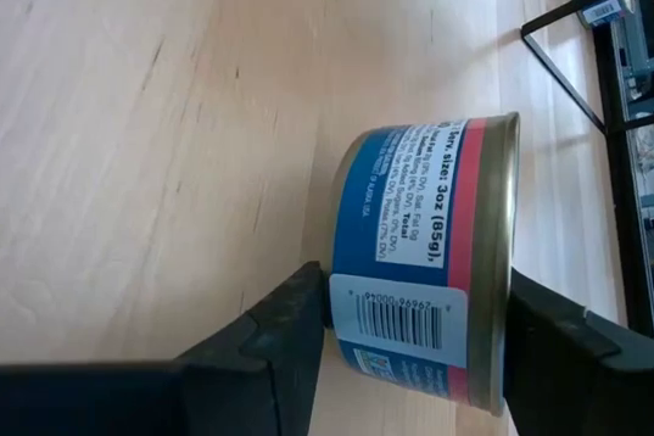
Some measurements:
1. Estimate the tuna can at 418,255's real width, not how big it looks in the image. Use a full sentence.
The tuna can at 418,255 is approximately 4.1 centimeters in width.
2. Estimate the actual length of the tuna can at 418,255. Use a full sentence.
The estimated length of the tuna can at 418,255 is 6.7 centimeters.
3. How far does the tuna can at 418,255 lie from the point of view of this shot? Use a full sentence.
The tuna can at 418,255 lies at roughly 8.5 centimeters from the camera.
